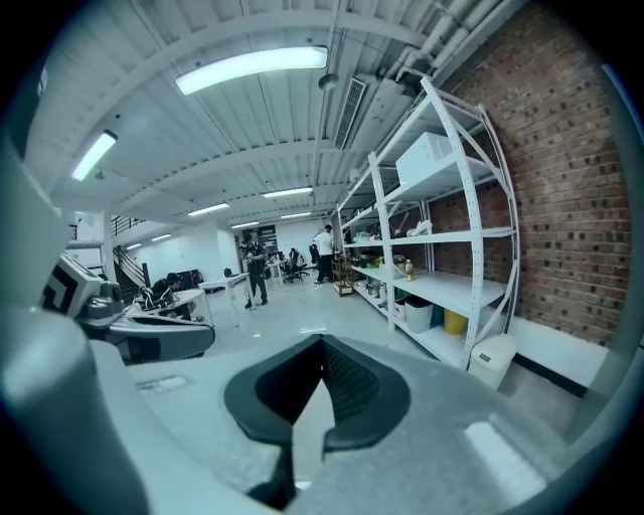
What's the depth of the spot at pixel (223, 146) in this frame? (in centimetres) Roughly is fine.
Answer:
It's roughly 182 cm from the lens.
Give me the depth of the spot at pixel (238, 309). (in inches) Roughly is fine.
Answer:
It's roughly 113 in from the lens.
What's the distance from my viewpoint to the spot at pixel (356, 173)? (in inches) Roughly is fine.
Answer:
86 in or so.
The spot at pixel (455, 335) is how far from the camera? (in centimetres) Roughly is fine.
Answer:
The depth is 95 cm.
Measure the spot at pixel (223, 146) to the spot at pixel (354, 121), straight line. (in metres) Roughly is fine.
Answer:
2.02 m or so.
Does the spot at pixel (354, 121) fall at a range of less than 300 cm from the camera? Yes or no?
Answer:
yes
